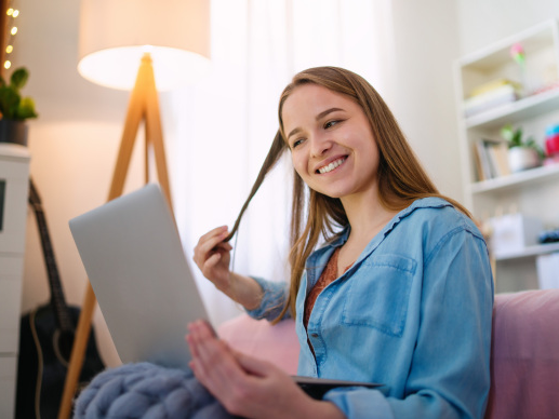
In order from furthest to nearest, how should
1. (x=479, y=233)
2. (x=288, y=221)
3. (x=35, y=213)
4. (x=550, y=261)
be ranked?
(x=550, y=261) → (x=35, y=213) → (x=288, y=221) → (x=479, y=233)

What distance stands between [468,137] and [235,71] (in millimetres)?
1306

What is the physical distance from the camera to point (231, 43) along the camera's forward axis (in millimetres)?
2480

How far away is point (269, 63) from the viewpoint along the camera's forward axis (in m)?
2.46

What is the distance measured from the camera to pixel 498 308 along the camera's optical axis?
0.87 m

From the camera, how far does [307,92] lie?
41.8 inches

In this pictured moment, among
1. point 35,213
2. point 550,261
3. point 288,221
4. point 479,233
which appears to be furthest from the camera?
point 550,261

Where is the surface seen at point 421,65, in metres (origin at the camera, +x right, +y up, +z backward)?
(0.77, 0.78, -3.09)

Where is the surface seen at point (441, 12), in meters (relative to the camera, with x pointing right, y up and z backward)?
(0.94, 1.14, -3.29)

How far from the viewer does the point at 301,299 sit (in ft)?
3.55

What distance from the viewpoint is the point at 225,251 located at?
1.02 m

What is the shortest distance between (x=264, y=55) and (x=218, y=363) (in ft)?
6.92

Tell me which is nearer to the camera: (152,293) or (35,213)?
(152,293)

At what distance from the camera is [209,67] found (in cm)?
204

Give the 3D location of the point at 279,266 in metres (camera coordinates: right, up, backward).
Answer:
(0.00, -0.17, -1.75)

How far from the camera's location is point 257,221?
232 centimetres

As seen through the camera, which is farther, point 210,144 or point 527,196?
point 527,196

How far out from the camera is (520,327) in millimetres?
819

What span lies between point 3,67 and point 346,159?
1807 millimetres

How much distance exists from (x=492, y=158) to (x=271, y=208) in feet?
4.25

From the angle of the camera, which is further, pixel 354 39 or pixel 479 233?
pixel 354 39

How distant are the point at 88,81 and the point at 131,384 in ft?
6.82

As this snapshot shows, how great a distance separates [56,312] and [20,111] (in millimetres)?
713
